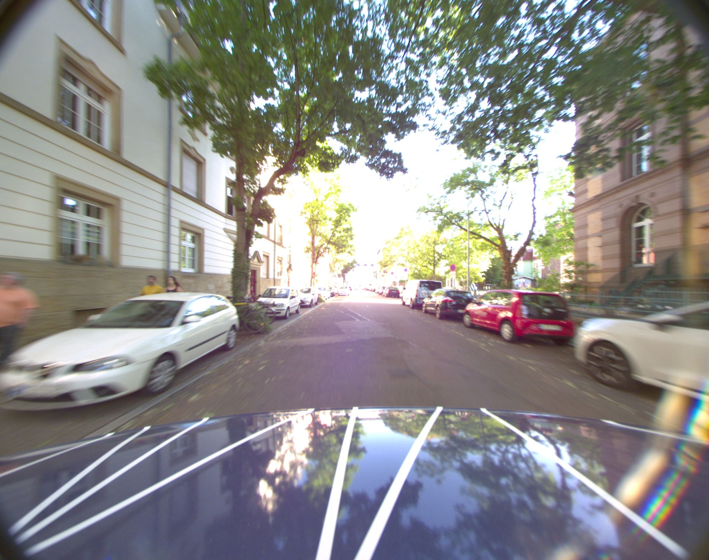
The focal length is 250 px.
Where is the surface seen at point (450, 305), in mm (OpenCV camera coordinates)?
(4179, 1008, 10966)

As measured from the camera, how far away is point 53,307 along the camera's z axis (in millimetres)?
5559

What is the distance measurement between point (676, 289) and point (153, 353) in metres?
17.9

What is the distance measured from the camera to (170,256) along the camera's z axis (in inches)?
358

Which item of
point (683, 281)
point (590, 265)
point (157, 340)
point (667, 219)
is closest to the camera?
point (157, 340)

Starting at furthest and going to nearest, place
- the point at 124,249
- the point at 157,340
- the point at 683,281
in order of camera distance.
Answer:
the point at 683,281
the point at 124,249
the point at 157,340

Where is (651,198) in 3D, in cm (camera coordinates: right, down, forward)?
(1373, -390, 1157)

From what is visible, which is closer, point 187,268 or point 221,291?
point 187,268

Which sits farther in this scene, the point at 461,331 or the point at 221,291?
the point at 221,291

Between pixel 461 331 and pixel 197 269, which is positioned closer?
pixel 461 331

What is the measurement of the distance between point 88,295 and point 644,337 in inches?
437

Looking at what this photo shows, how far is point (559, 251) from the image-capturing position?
28217 millimetres

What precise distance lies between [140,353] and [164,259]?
672 centimetres

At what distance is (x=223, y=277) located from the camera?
1264 cm

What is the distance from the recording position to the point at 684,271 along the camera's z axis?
33.9ft

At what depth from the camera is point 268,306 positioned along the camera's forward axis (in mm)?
11222

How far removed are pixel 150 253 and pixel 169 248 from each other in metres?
0.90

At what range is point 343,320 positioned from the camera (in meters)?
11.6

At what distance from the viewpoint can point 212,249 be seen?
38.4 feet

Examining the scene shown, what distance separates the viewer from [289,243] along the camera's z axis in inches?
996

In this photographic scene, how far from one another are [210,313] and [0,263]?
383 centimetres

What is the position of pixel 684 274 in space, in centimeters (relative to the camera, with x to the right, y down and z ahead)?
(1365, -33, 1034)

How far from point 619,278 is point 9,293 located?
21896 millimetres
